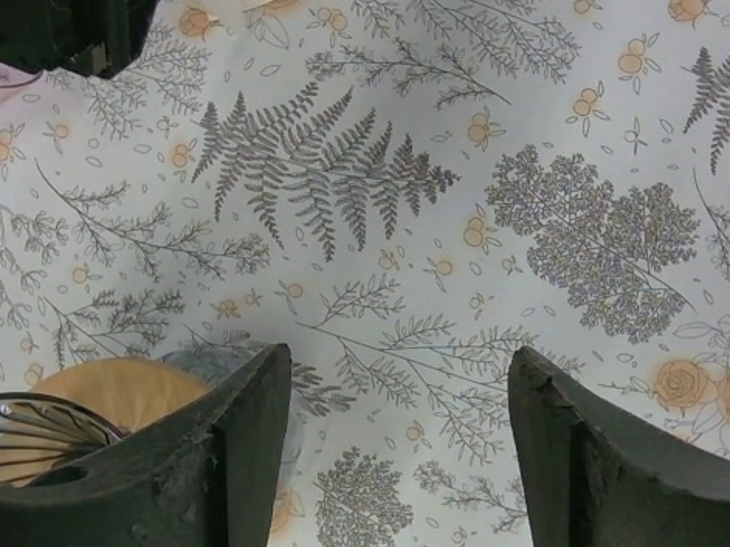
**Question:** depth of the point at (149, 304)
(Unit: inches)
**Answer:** Depth: 14.7 in.

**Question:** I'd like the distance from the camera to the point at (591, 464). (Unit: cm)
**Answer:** The camera is 8.3 cm from the point at (591, 464).

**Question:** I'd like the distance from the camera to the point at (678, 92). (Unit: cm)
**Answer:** 33.2 cm.

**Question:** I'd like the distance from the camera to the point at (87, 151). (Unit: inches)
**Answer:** I'd estimate 15.1 in.

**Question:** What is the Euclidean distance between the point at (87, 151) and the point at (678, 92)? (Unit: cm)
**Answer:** That's roughly 35.1 cm.

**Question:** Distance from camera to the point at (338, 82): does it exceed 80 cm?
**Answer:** no

